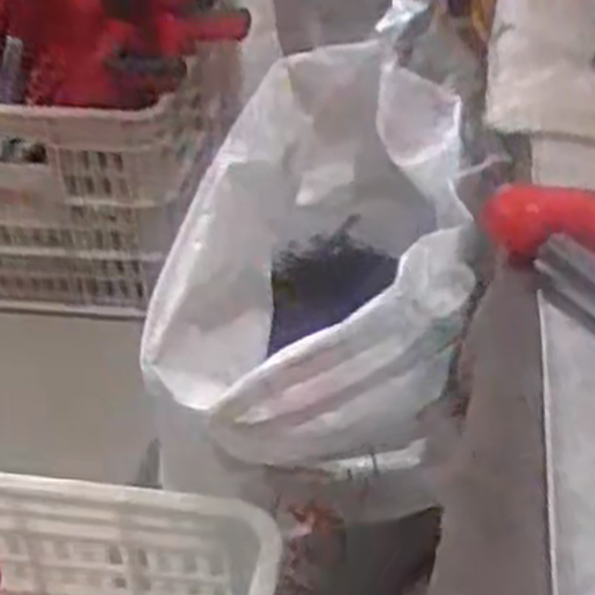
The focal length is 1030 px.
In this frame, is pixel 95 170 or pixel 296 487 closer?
pixel 296 487

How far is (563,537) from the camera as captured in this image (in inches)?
16.79

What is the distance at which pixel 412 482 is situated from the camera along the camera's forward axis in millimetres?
800

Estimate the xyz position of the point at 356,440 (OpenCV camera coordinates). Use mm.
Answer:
(46, 111, 795)

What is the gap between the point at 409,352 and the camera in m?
0.776

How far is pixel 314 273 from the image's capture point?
3.880ft

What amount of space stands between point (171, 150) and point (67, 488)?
0.603 metres

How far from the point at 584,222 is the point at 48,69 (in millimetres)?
1002

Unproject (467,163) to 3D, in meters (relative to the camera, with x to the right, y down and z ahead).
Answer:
(0.148, -0.115, 0.902)

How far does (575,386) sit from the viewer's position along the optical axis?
50.6 cm

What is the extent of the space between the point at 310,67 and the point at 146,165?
0.396 metres

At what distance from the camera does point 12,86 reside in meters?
1.483

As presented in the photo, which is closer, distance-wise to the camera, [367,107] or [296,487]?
[296,487]

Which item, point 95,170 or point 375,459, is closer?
point 375,459

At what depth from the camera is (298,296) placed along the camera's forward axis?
1.208 meters

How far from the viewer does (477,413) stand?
517 mm

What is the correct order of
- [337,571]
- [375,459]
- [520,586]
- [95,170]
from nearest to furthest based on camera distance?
[520,586] < [375,459] < [337,571] < [95,170]

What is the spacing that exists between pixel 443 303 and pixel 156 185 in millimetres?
674

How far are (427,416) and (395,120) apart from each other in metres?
0.314

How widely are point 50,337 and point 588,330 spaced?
1.095 metres

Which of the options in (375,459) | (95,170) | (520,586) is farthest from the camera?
(95,170)

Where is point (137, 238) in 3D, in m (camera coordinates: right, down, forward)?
(-0.212, -0.076, 1.432)

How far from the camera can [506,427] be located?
1.631 feet
